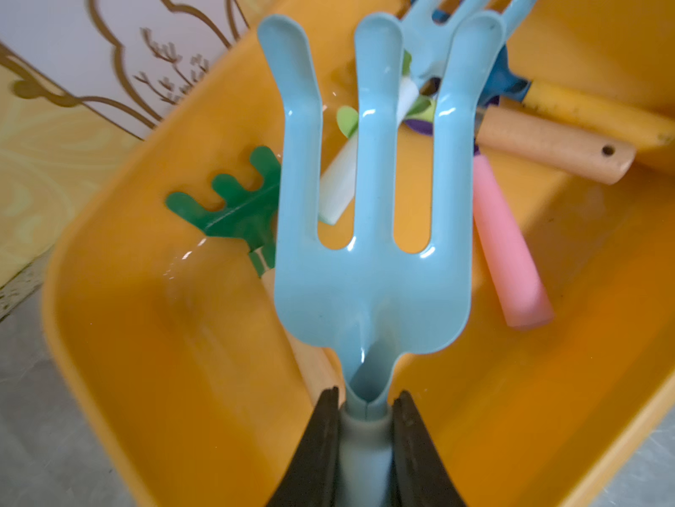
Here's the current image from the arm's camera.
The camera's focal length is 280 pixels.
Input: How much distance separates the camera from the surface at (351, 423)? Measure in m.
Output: 0.078
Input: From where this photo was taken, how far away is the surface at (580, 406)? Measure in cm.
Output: 12.1
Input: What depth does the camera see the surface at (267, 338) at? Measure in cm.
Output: 20.8
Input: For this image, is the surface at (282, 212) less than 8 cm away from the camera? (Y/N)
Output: N
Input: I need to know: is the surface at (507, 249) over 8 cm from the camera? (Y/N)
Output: Y
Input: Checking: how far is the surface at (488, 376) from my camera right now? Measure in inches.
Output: 6.9
